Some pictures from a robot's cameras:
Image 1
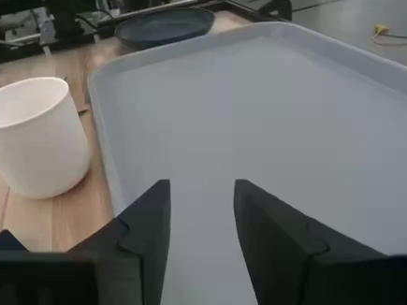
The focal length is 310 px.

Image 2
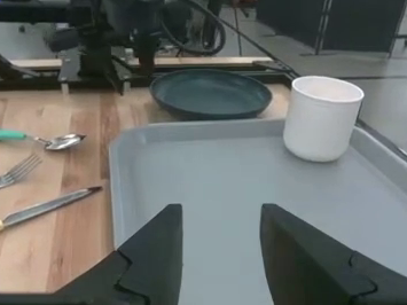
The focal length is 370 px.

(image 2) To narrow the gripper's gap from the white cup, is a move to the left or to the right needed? right
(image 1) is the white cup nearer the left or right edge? left
